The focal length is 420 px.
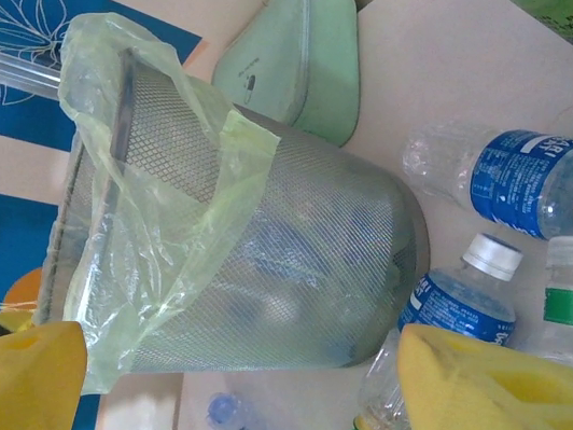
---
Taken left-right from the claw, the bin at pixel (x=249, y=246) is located 0.2 in right.
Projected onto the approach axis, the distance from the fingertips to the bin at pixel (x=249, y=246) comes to 6.2 in.
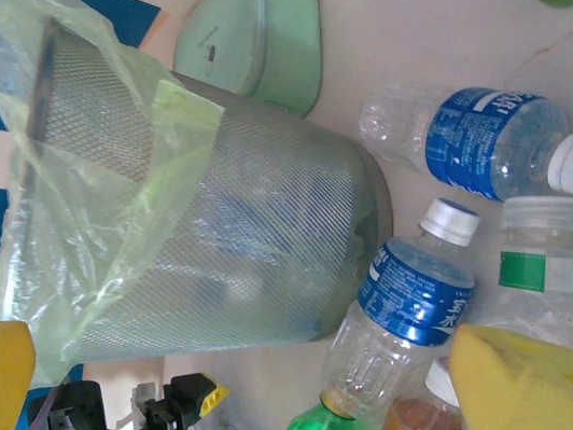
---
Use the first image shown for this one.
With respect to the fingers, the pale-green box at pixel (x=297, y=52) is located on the right.
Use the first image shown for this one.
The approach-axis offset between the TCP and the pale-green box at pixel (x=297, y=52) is 16.6 in.
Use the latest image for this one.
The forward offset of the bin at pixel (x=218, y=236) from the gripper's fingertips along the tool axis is 6.3 in.
